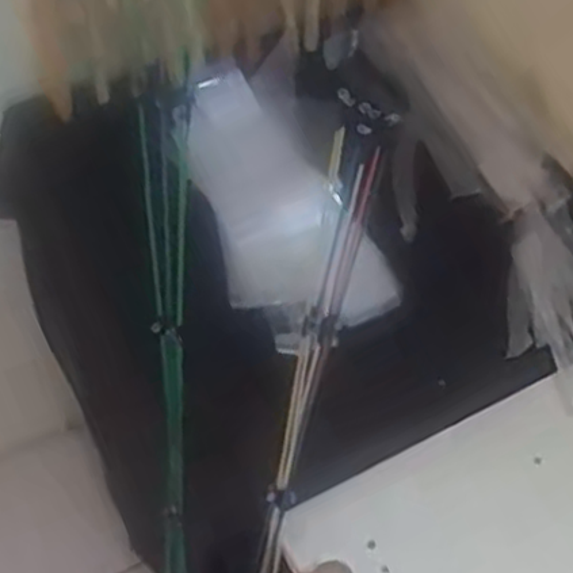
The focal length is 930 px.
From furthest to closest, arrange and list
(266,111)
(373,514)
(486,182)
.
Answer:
(266,111)
(486,182)
(373,514)

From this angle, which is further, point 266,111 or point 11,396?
point 11,396

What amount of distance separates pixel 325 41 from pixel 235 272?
410 mm

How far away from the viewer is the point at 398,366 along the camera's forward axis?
0.88 metres

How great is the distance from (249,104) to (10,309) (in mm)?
630

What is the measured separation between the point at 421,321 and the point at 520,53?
317mm

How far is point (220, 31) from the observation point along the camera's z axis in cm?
117.5

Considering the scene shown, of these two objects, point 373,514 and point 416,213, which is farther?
point 416,213

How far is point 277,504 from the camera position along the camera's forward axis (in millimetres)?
737

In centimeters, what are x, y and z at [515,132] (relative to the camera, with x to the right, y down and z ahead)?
(25.3, -17.0, 100.6)

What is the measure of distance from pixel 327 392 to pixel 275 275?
12.7cm

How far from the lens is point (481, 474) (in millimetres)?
829

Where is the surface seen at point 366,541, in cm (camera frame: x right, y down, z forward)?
(6.6, 20.5, 78.8)

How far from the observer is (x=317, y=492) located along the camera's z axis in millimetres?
798

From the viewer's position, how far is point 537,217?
0.96m

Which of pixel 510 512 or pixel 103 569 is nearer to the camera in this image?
pixel 510 512

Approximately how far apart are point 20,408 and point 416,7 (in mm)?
952

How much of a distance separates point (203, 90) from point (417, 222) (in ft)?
0.93

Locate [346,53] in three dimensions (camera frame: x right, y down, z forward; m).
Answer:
(0.077, -0.300, 1.174)

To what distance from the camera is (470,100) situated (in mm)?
1021

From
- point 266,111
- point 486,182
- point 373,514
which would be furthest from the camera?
point 266,111

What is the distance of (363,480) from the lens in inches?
32.08

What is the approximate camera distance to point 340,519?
0.79 meters
